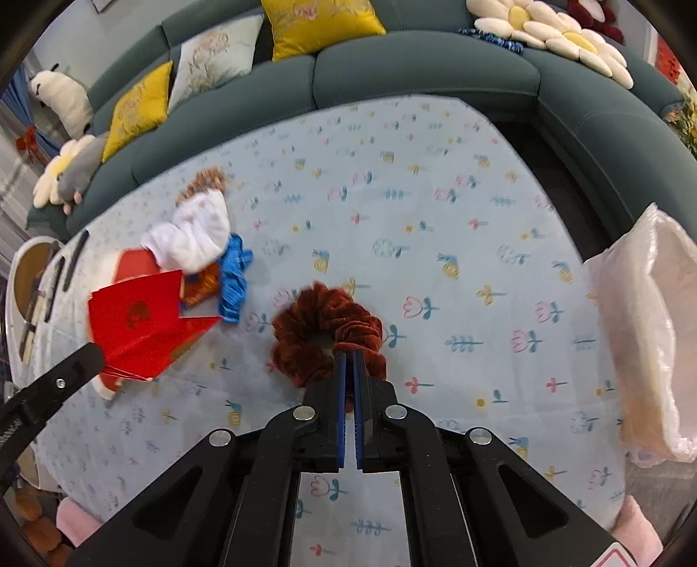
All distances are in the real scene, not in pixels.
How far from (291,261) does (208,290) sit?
7.7 centimetres

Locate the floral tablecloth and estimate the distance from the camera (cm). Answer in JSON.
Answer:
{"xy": [436, 196], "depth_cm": 21.5}

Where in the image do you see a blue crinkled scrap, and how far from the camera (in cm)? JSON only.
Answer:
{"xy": [233, 284], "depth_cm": 20.0}

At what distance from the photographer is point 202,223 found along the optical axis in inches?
7.62

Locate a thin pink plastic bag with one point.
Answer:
(654, 332)

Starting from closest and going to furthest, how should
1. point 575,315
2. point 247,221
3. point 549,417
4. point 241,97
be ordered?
point 549,417, point 575,315, point 247,221, point 241,97

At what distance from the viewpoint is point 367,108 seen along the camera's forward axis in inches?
12.17

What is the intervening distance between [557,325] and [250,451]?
0.195 metres

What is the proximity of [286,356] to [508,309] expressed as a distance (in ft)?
0.488

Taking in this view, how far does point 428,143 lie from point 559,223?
0.157 meters

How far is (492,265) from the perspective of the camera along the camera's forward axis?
179 mm

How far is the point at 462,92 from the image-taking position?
545 millimetres

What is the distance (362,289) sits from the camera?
7.56 inches

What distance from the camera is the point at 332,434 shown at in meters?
0.072

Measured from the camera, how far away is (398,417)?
75mm

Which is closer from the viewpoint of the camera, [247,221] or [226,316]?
[226,316]

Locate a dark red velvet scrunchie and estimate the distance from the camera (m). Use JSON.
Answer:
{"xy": [320, 327], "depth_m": 0.170}

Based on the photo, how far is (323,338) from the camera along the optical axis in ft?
0.575

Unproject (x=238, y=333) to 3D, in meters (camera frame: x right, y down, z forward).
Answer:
(-0.086, 0.031, 0.197)

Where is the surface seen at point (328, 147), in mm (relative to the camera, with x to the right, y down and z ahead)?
(-24, -168, 278)

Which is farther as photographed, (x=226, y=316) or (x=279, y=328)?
(x=226, y=316)
